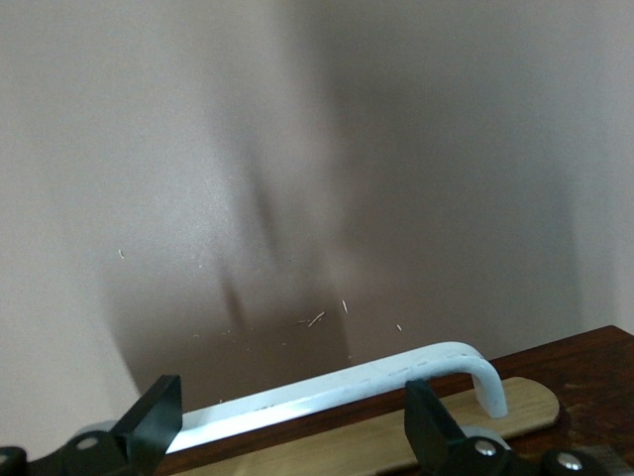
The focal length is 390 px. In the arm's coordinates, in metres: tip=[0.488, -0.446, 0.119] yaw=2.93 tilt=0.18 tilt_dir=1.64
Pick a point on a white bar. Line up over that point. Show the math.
White bar: pixel (282, 404)
Going straight down, the gripper lands at: (296, 387)
Error right in the picture ≈ -0.005 m
Error up in the picture ≈ 0.002 m
Picture right, in the arm's axes = (cos(yaw), sin(yaw)) = (cos(2.93), sin(2.93)) = (-0.978, 0.210)
Picture up, in the arm's axes = (-sin(yaw), cos(yaw)) = (-0.210, -0.978)
Move = error right · picture right + error up · picture up = -0.005 · (-0.978, 0.210) + 0.002 · (-0.210, -0.978) = (0.004, -0.003) m
Target = tip + move = (0.488, -0.446) + (0.004, -0.003) = (0.492, -0.449) m
Length of the move = √(0.004² + (-0.003)²) = 0.005 m
Lined up already (within 0.02 m)? 0.005 < 0.02, so yes
